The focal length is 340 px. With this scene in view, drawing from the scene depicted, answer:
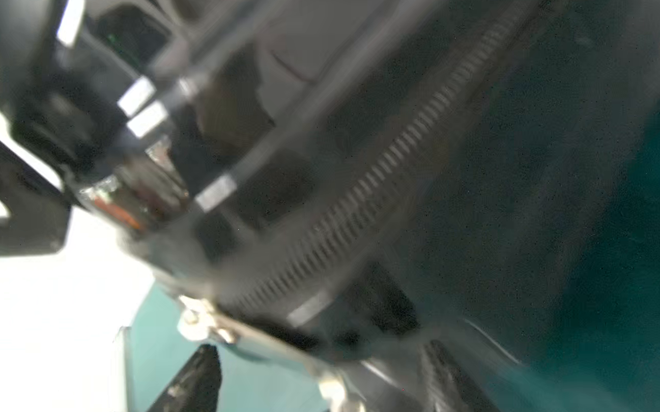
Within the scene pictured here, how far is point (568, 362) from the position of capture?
0.570 ft

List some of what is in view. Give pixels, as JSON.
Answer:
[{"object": "zipper track", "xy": [396, 167]}]

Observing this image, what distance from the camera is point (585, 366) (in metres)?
0.169

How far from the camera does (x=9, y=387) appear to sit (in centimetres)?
65.4

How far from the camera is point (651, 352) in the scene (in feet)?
0.515

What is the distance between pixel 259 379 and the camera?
316mm

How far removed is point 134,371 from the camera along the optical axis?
53.2 centimetres

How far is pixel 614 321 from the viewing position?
167mm

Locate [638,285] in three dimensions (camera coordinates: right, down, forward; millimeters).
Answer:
(134, 32, 165)

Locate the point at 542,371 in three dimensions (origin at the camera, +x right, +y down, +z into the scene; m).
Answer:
(0.100, 0.072, 0.179)

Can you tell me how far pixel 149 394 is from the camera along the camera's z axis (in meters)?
0.461
